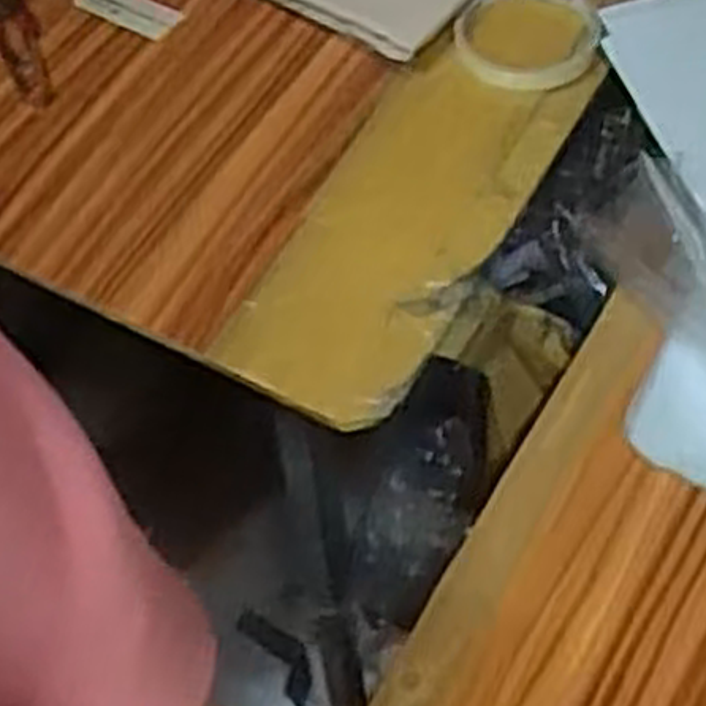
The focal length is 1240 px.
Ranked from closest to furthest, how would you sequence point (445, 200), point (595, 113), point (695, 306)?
point (695, 306)
point (445, 200)
point (595, 113)

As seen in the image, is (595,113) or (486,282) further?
(595,113)

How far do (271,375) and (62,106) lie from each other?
21.7 centimetres

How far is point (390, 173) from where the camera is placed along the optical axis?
2.158ft

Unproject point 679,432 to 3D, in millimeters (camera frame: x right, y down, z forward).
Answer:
(165, 40, 616)

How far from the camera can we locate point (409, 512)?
764mm

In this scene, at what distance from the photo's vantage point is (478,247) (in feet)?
2.065

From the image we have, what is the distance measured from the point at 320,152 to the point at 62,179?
136mm

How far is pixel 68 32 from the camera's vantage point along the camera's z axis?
72.8 centimetres

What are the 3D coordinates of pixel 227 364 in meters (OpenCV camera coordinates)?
(-0.058, 0.005, 0.593)

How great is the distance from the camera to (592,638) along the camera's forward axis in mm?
521

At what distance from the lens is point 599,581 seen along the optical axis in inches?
20.98

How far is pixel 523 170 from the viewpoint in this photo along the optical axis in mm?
657

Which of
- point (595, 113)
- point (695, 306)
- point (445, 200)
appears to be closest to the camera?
point (695, 306)

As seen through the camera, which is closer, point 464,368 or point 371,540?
point 464,368

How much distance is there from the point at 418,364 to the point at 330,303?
0.056m

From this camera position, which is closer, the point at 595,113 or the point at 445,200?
the point at 445,200

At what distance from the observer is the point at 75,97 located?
696mm

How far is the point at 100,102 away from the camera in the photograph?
68.9 cm

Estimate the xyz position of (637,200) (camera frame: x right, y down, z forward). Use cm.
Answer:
(14.6, -7.8, 62.4)

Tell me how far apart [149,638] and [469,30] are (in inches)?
19.03

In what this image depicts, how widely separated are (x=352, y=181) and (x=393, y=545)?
0.806 ft

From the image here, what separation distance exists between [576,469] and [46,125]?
1.137 feet
